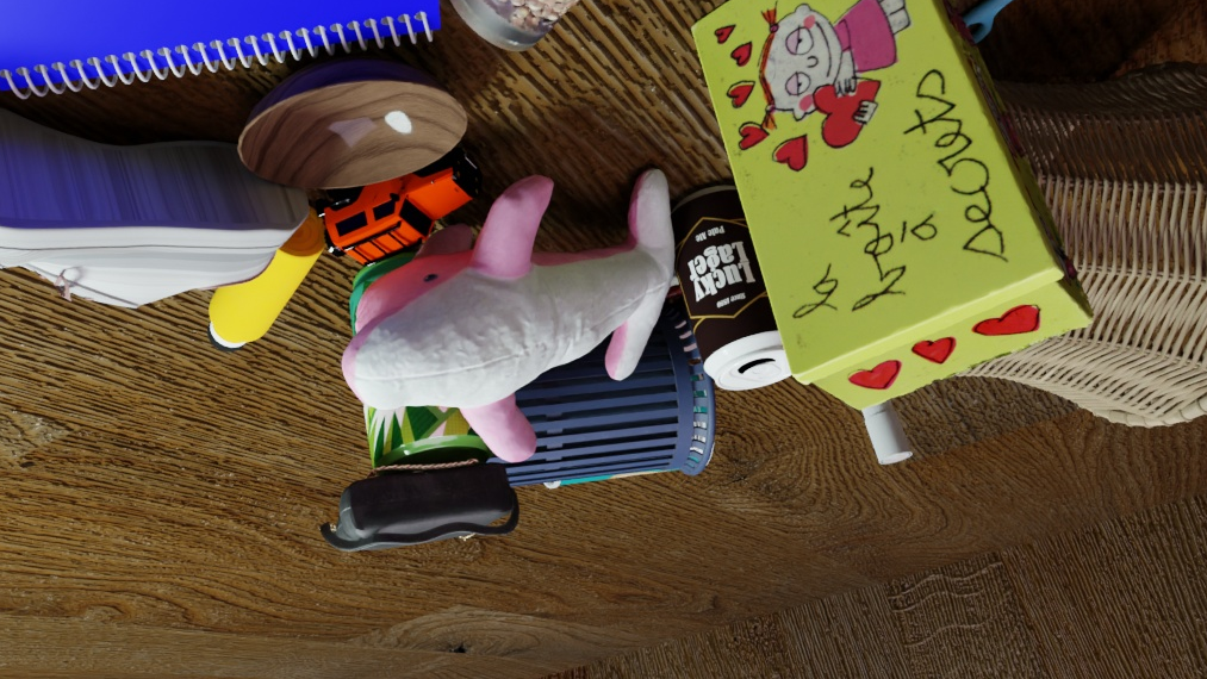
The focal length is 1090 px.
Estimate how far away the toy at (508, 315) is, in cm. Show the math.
Opposite edges: (378, 411), (665, 175)
Physical span: about 23.7 cm
Apparent span = sqrt((665 - 378)^2 + (411 - 175)^2) = 372 px
Depth = focal length * physical span / apparent span = 1090 * 23.7 / 372 = 69.4 cm
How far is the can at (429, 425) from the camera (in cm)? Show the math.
Opposite edges: (361, 267), (437, 468)
Physical span: about 14.7 cm
Apparent span = sqrt((437 - 361)^2 + (468 - 267)^2) = 215 px
Depth = focal length * physical span / apparent span = 1090 * 14.7 / 215 = 74.5 cm
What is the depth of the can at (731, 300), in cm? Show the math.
Opposite edges: (695, 190), (754, 389)
Physical span: about 14.2 cm
Apparent span = sqrt((754 - 695)^2 + (389 - 190)^2) = 208 px
Depth = focal length * physical span / apparent span = 1090 * 14.2 / 208 = 74.4 cm
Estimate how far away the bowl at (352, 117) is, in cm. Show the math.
Opposite edges: (238, 138), (466, 117)
Physical span: about 12.0 cm
Apparent span = sqrt((466 - 238)^2 + (138 - 117)^2) = 229 px
Depth = focal length * physical span / apparent span = 1090 * 12.0 / 229 = 57.1 cm
